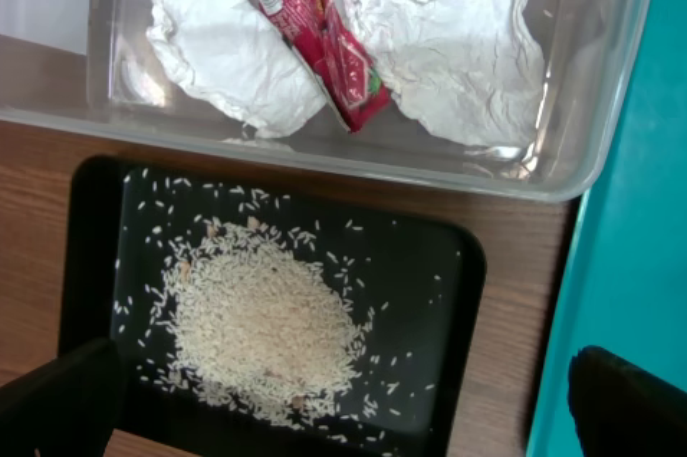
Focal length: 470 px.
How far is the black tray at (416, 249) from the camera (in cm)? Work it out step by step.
Actual span ≈ 27.6 cm
Edges: (65, 287), (465, 367)
Span in pixels = √((465 - 65)² + (367 - 287)²) = 408 px
Distance from the camera = focal length · actual span / span in pixels = 470 · 27.6 / 408 = 31.8 cm
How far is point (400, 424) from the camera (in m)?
0.317
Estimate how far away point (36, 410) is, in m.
0.069
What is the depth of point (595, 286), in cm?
28.1
